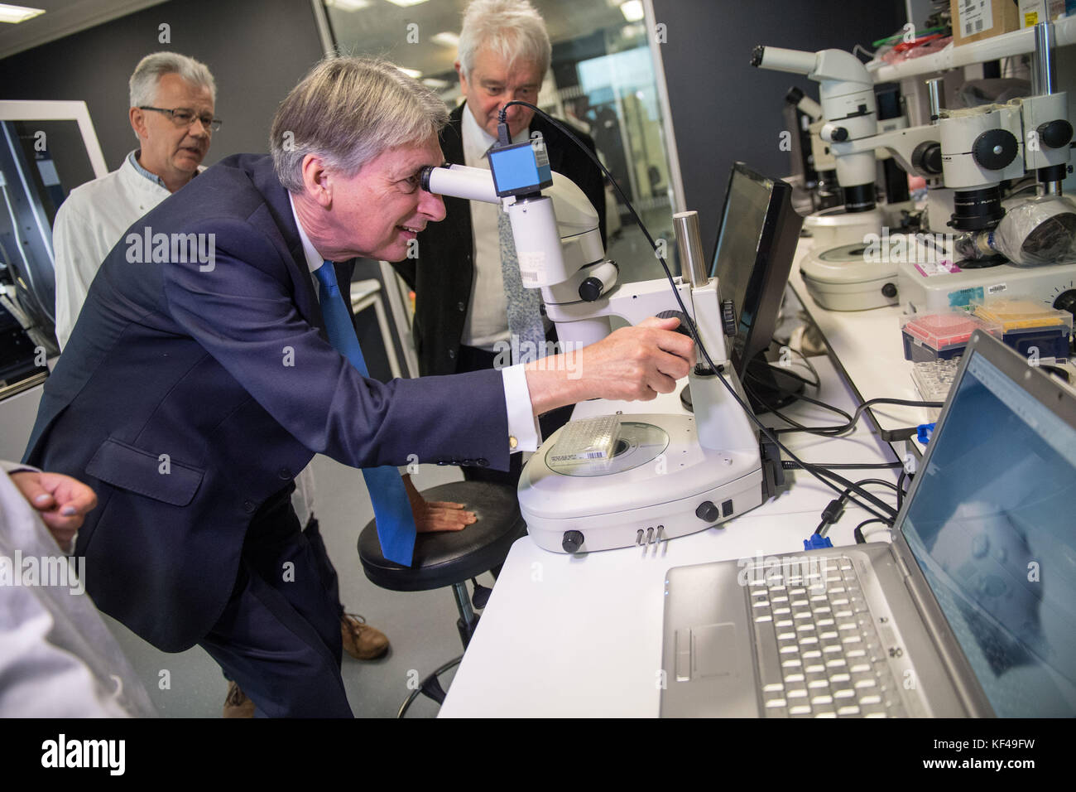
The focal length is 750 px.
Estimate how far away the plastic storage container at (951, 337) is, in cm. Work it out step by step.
Opposite edges: (902, 341), (1001, 330)
Actual span ~ 16.6 cm
Span in pixels = sqrt((1001 - 902)**2 + (341 - 330)**2) = 100 px
Distance from the camera = focal length * actual span / span in pixels = 750 * 16.6 / 100 = 124.5 cm
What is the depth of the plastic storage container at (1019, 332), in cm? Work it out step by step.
Opposite edges: (974, 313), (1072, 338)
Actual span ~ 15.5 cm
Span in pixels = sqrt((1072 - 974)**2 + (338 - 313)**2) = 101 px
Distance from the camera = focal length * actual span / span in pixels = 750 * 15.5 / 101 = 115.1 cm
